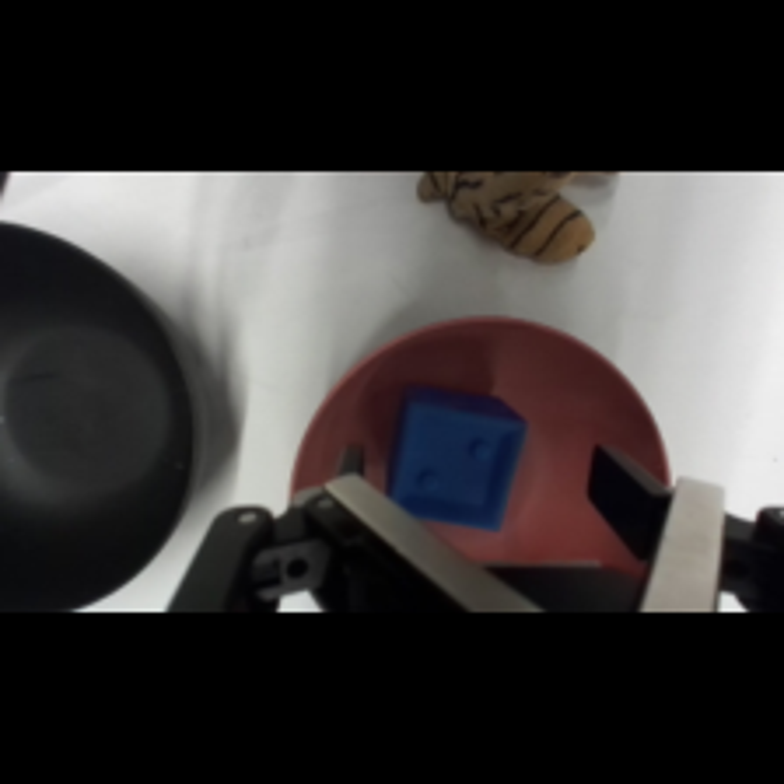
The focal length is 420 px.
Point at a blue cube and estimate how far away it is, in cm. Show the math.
Location: (456, 460)
Endpoints: (395, 445), (516, 470)
Size in pixels = sqrt((516 - 395)^2 + (470 - 445)^2) = 124 px
Physical size: about 5.7 cm
Depth = focal length * physical size / size in pixels = 420 * 5.7 / 124 = 19.3 cm
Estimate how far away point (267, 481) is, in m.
0.24
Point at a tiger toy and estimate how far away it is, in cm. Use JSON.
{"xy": [526, 215], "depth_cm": 21.0}
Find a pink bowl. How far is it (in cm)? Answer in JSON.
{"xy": [572, 400], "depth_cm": 21.7}
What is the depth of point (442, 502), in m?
0.20
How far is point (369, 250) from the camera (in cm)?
23.4
